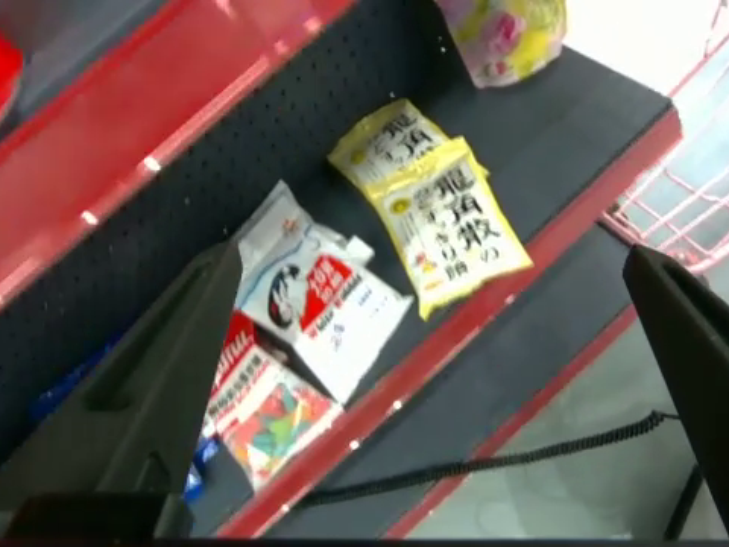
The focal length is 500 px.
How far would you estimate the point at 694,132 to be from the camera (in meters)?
1.004

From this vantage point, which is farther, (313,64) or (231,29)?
(313,64)

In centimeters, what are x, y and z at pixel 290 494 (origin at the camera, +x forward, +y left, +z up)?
(55.8, 8.1, -24.5)

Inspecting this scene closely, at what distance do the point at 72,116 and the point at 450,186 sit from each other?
44.3 cm

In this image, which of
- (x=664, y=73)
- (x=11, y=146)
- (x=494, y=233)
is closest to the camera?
(x=11, y=146)

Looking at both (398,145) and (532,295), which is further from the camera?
(532,295)

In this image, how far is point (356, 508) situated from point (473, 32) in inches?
30.42

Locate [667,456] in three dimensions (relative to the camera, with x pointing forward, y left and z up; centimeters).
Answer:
(83.2, -52.5, -31.8)

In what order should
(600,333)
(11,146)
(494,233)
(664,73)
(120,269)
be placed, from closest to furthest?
(11,146) < (494,233) < (120,269) < (600,333) < (664,73)

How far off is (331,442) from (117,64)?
444 mm

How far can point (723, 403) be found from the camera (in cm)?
8.6

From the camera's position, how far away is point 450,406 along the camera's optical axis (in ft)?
2.939

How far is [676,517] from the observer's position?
0.796 metres

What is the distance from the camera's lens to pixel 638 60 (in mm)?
1134

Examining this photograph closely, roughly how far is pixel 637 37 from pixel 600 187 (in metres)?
0.827

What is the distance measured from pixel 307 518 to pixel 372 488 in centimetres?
13.4

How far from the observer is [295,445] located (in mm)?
543

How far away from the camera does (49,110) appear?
197mm

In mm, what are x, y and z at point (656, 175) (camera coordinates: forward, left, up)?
(992, -596, 199)

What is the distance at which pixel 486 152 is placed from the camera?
616 millimetres

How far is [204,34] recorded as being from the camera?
204 mm

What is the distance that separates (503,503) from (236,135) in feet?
2.494
